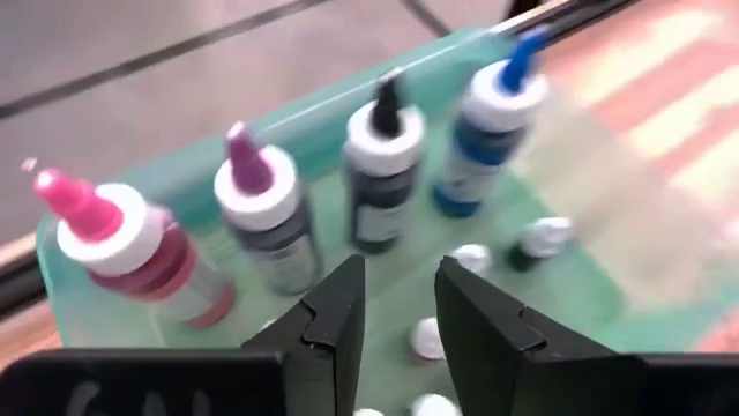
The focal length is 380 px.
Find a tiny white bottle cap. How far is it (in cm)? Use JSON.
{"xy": [427, 346], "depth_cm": 18.0}
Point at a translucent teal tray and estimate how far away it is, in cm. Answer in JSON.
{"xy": [586, 296], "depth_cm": 21.0}
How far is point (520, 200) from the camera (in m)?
0.237
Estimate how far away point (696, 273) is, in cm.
21.9
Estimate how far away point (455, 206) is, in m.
0.227
